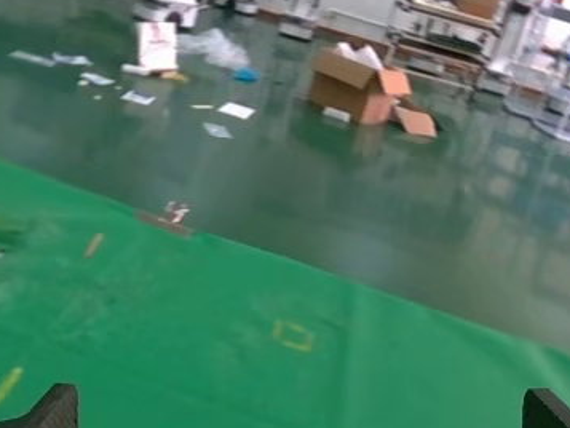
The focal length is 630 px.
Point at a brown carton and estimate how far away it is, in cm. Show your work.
Location: (350, 87)
Endpoints: (313, 75), (395, 102)
Size in the image = sqrt((395 - 313)^2 + (102 - 75)^2) = 86 px
Actual size ≈ 58.9 cm
Distance = focal length * actual size / size in the image = 630 * 58.9 / 86 = 431.5 cm
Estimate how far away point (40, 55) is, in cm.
399.6
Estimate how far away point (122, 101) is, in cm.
357.6
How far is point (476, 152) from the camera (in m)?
4.63
